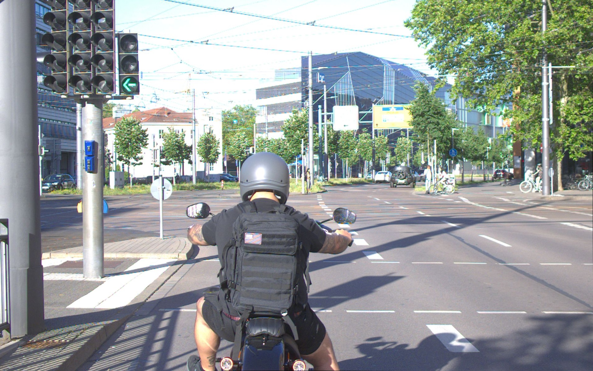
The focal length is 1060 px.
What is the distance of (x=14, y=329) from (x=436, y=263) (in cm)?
995

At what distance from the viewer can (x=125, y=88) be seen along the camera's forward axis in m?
13.6

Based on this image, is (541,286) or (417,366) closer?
(417,366)

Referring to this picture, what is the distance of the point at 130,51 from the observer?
543 inches

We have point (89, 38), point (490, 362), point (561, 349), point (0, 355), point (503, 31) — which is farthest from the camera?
point (503, 31)

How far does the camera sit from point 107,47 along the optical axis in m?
13.7

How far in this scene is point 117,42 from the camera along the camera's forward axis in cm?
1359

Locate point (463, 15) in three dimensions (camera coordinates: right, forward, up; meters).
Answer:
(10.35, 65.02, 10.12)

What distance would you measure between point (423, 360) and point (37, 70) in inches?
156

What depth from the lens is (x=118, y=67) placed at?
13801mm

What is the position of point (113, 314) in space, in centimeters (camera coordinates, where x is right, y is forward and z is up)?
(-184, 1080, -134)

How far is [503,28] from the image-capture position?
6222cm

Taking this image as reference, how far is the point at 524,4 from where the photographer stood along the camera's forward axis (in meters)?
61.1

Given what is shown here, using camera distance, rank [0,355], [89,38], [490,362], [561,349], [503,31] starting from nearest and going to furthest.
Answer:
[0,355], [490,362], [561,349], [89,38], [503,31]

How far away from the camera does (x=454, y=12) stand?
2519 inches

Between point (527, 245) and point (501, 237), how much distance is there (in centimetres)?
172

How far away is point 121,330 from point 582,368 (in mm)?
4080

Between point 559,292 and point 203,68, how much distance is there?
33709 mm

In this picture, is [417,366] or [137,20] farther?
[137,20]

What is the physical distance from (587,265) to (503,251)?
9.08 ft

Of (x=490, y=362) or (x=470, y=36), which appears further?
(x=470, y=36)

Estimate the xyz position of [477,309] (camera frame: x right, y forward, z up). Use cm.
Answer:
(201, 1166, -139)

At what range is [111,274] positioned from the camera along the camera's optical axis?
14.1 meters
